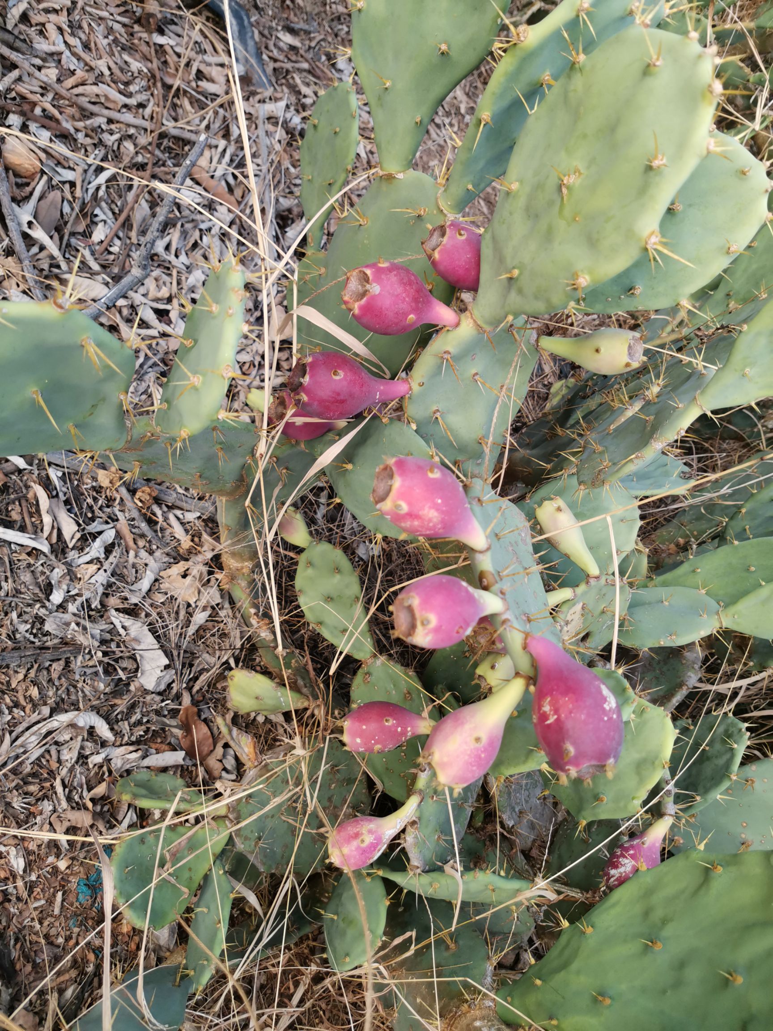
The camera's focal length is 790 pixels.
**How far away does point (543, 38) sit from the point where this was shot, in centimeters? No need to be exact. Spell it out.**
forty-four centimetres

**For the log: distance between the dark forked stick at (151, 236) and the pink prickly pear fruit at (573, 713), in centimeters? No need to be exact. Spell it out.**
fifty centimetres

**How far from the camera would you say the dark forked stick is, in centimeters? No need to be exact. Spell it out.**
sixty-four centimetres

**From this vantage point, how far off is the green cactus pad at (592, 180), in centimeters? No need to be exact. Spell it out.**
thirty-eight centimetres

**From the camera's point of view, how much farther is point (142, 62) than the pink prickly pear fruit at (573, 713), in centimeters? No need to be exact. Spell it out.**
twenty-nine centimetres

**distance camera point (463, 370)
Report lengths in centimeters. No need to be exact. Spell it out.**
forty-eight centimetres

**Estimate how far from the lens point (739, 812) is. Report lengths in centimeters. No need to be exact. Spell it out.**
sixty-one centimetres

